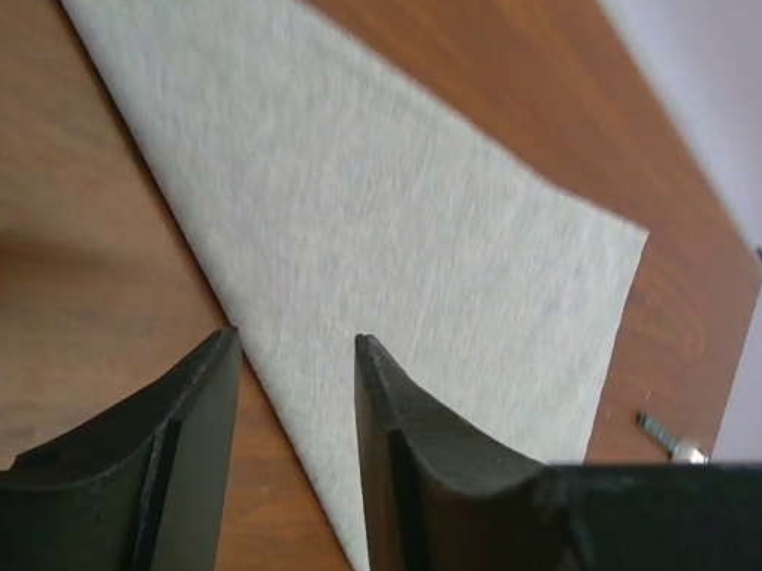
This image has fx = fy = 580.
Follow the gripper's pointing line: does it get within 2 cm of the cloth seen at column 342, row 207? no
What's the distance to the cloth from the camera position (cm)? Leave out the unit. 25.1
